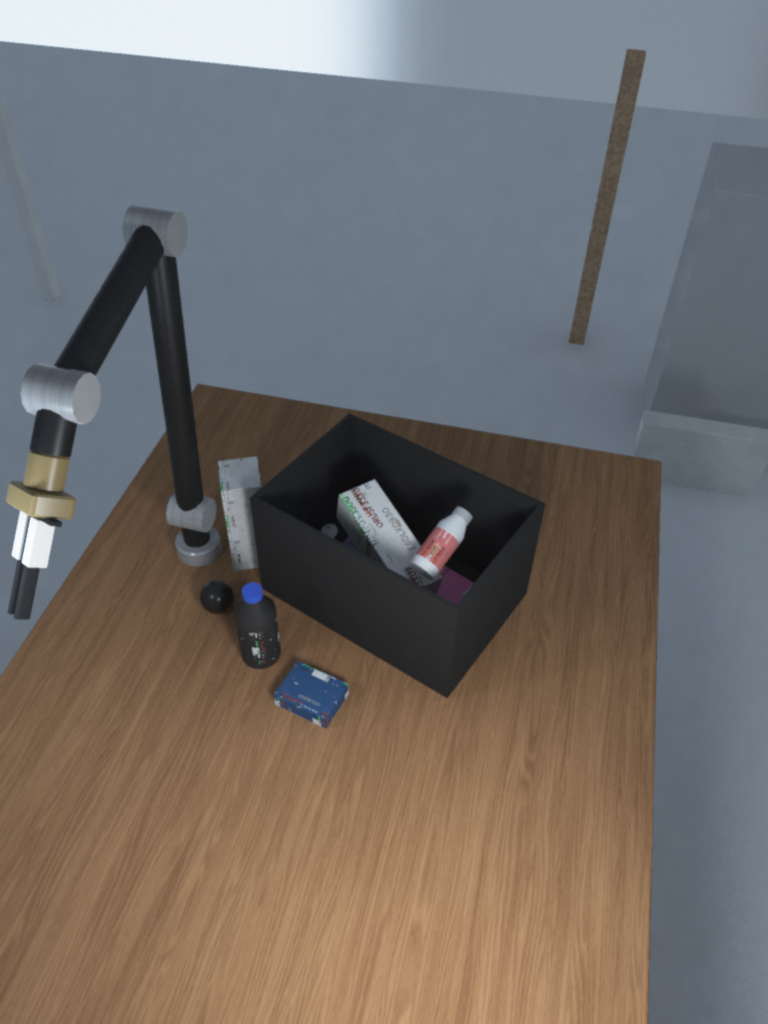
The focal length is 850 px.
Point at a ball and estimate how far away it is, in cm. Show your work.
Position in the image: (216, 597)
Opposite edges: (200, 597), (233, 597)
Apparent span = 233 − 200 = 33 px
Physical span ≈ 5.4 cm
Distance from the camera = focal length × physical span / apparent span = 850 × 5.4 / 33 = 139.1 cm
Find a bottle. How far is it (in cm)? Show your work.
Position in the image: (441, 543)
Opposite edges: (420, 572), (465, 510)
Apparent span = √((465 − 420)² + (572 − 510)²) = 77 px
Physical span ≈ 12.0 cm
Distance from the camera = focal length × physical span / apparent span = 850 × 12.0 / 77 = 132.5 cm
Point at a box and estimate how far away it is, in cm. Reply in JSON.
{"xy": [381, 532], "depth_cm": 133.2}
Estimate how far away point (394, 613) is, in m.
1.267
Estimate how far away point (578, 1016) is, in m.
1.014
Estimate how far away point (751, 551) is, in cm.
247.5
